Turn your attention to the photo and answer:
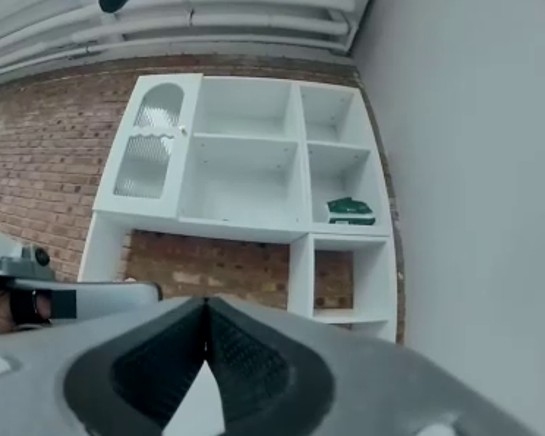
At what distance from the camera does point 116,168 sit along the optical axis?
63.2cm

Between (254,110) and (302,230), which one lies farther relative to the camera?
(254,110)

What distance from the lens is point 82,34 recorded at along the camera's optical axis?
2.819 feet

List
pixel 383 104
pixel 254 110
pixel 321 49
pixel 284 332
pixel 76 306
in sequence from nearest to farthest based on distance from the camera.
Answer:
pixel 284 332 → pixel 76 306 → pixel 254 110 → pixel 383 104 → pixel 321 49

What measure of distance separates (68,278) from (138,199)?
665mm

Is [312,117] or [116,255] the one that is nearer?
[116,255]

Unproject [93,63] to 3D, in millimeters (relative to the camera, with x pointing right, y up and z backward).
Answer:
(-1413, 1267, -1134)

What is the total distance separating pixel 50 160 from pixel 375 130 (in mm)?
2062

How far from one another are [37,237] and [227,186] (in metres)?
1.087

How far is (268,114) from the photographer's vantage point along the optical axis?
1.060m

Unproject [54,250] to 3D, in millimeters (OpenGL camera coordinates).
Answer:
(-1066, -219, -779)

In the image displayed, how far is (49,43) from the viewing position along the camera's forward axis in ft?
2.648

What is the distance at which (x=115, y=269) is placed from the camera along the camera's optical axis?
74.2cm

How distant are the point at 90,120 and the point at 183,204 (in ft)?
3.452

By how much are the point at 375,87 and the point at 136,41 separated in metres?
1.726

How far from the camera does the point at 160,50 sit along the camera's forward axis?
4.025 feet

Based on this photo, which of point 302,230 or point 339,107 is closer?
point 302,230

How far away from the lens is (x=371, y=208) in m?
0.845

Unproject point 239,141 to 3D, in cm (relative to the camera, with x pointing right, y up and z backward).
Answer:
(-11.4, 28.3, -78.0)

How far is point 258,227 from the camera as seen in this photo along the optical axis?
0.690 m

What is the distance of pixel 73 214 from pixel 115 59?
1.354m

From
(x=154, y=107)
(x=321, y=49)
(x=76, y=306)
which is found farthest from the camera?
(x=321, y=49)

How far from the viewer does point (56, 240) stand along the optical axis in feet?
2.601
